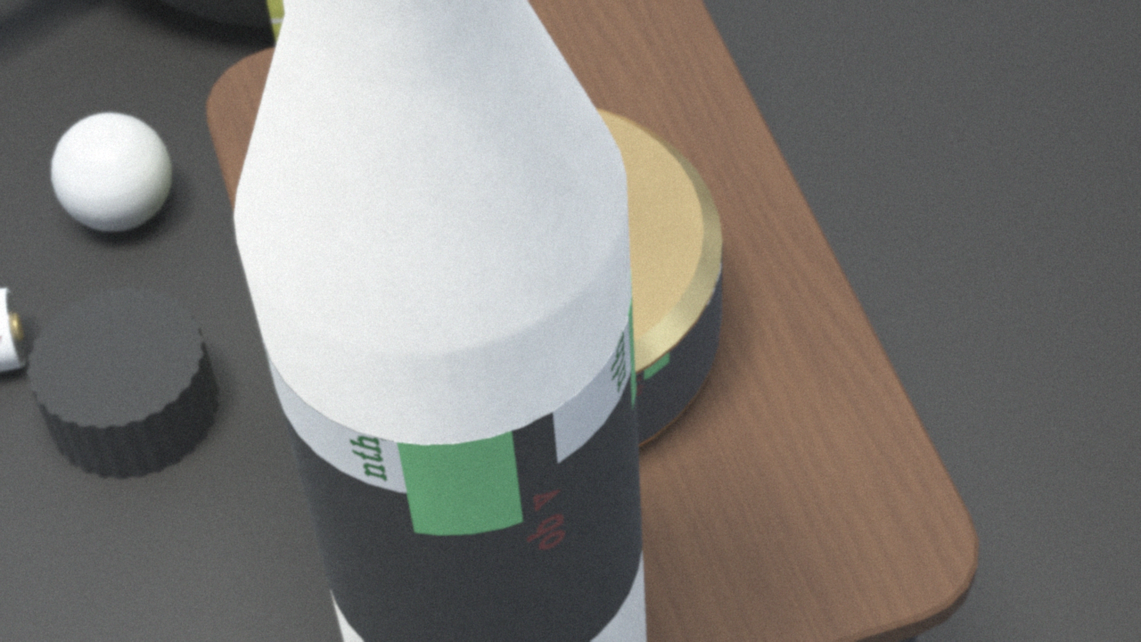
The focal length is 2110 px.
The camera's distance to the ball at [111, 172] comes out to 69.7 centimeters.
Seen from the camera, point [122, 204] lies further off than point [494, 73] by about 41.6 centimeters.
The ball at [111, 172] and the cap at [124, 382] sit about 8.4 centimeters from each other.
